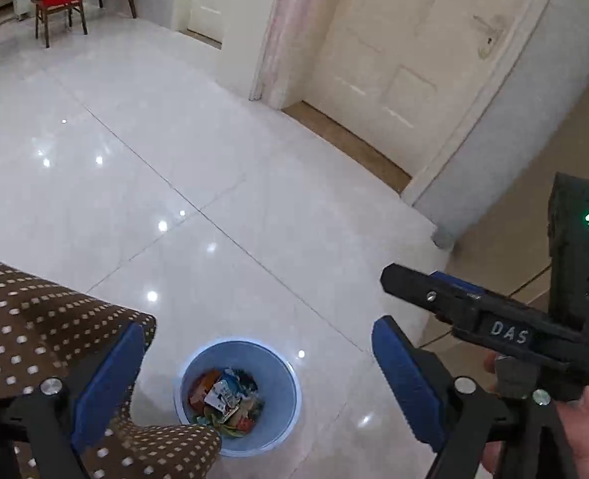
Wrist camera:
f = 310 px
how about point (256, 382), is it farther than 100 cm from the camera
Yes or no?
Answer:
No
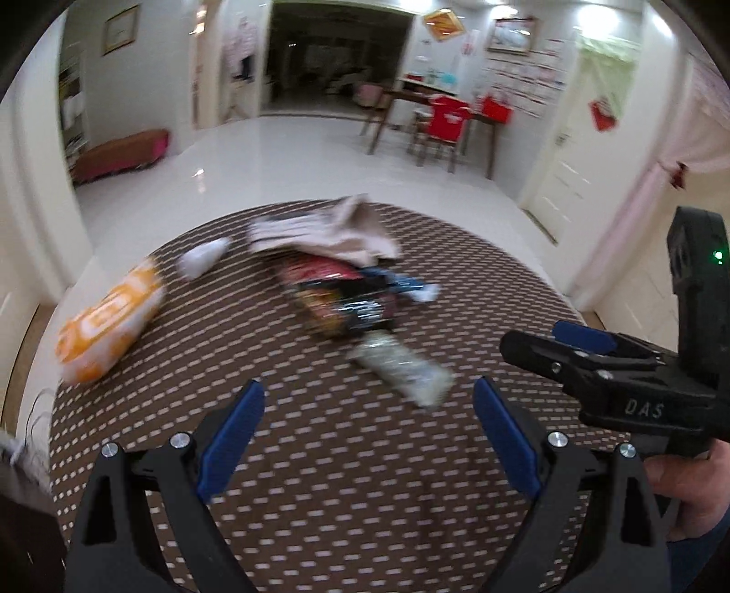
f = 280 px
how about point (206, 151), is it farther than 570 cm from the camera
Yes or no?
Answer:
No
